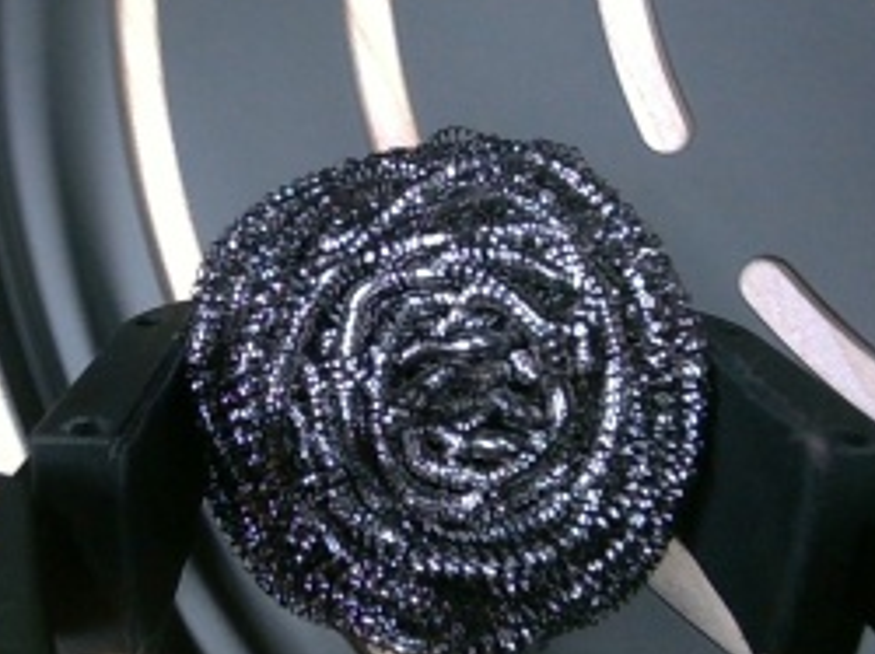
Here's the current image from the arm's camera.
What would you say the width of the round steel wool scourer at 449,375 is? around 4.6 cm
